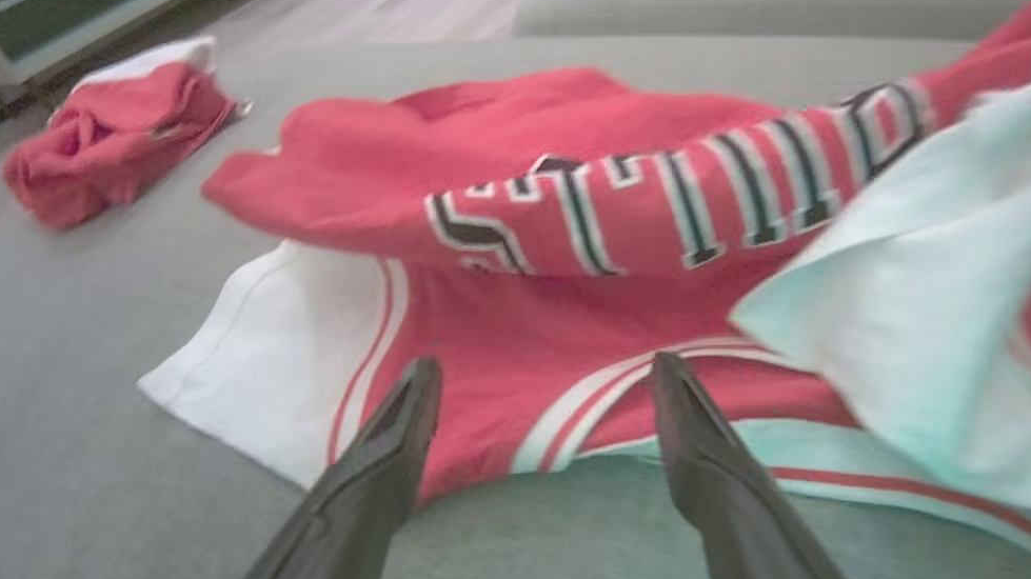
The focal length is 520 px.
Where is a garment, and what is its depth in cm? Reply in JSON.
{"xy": [145, 106], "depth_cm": 37.0}
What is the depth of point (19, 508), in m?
0.23
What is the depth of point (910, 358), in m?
0.13
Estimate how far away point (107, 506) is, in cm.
21.7
